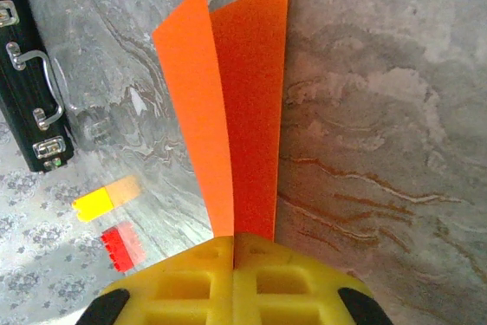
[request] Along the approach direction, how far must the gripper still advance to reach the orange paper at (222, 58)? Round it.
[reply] Around 0.03m to go.
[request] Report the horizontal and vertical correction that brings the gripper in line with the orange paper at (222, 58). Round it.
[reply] Move 0.00m left and 0.05m up.
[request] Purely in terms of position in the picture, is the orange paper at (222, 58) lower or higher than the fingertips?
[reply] The orange paper at (222, 58) is higher in the picture.
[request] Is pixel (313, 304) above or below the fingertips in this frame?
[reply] Pixel (313, 304) appears below the fingertips in the frame.
